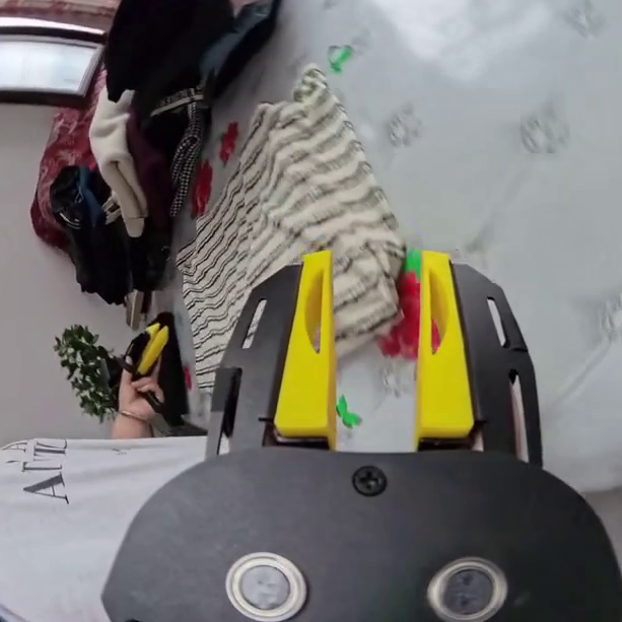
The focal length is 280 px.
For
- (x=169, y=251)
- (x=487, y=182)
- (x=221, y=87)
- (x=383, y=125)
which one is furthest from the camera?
(x=169, y=251)

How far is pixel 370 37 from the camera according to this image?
0.199m

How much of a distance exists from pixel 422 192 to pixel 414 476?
0.198 meters

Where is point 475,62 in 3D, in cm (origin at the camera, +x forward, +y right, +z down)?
(13.4, 11.7, -18.2)

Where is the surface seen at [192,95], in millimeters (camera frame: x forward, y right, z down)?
(352, -205, -323)

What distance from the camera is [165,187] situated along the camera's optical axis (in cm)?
57.7

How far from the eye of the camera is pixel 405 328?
0.724 feet

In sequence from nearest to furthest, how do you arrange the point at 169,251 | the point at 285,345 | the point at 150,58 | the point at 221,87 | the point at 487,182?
the point at 285,345 → the point at 487,182 → the point at 150,58 → the point at 221,87 → the point at 169,251

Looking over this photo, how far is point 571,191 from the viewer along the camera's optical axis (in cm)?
11.1

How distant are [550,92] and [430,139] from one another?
0.097 meters

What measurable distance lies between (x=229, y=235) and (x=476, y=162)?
0.387 meters

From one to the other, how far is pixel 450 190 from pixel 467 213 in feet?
0.073

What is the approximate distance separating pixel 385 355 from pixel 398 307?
4.9 centimetres

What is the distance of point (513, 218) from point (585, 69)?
120mm

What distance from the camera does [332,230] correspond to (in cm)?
23.9

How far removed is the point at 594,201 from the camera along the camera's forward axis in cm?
10.2

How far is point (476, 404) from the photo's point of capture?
62 mm

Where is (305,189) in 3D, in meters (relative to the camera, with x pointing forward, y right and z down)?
(0.262, -0.007, -0.117)

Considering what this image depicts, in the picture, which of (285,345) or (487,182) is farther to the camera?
(487,182)

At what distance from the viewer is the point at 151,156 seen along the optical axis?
0.489 metres

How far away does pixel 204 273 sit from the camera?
1.826 ft

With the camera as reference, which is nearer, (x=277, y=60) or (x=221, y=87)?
(x=277, y=60)
